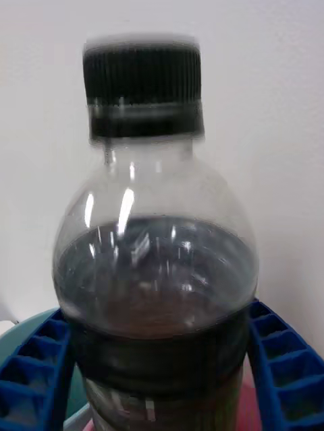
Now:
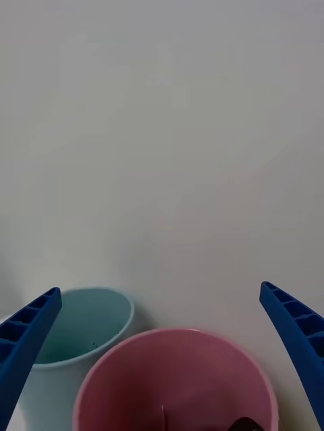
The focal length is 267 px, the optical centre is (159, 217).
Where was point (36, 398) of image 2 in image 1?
out of view
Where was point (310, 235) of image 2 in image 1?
out of view
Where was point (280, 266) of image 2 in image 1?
out of view
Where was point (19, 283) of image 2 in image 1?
out of view
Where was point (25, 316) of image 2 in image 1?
on the gripper
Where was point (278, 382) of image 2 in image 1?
out of view
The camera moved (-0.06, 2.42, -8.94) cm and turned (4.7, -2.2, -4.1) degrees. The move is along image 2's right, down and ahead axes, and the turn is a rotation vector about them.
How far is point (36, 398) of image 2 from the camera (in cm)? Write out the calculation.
Match in image 1: out of view, so can't triangulate
Depth by eye ≈ 28.5 cm
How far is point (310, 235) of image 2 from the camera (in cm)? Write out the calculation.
Match in image 1: out of view, so can't triangulate
Depth by eye ≈ 20.9 cm
